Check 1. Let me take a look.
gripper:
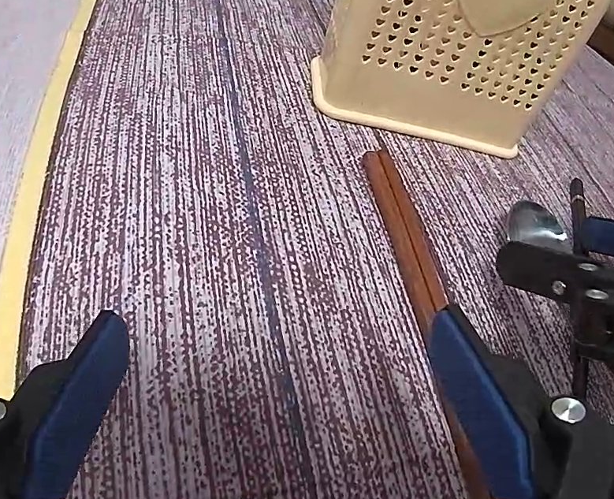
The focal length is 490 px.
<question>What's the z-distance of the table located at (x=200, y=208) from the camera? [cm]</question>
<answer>18.9</answer>
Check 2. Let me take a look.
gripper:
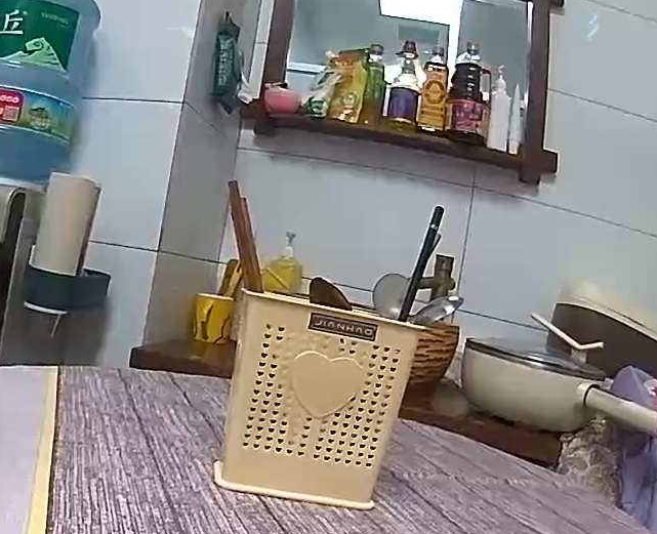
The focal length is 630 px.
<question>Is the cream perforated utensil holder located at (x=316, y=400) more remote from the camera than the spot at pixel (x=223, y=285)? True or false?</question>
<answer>false</answer>
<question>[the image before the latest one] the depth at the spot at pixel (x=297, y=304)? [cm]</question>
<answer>17.4</answer>
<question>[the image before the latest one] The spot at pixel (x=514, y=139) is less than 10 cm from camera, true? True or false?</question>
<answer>false</answer>
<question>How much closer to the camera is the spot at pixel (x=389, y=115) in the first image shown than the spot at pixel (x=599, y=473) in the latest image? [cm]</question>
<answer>74.2</answer>
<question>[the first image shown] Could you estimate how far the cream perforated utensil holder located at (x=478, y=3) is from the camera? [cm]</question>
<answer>19.7</answer>
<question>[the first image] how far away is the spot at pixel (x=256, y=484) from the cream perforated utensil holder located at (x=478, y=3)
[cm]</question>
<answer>21.7</answer>
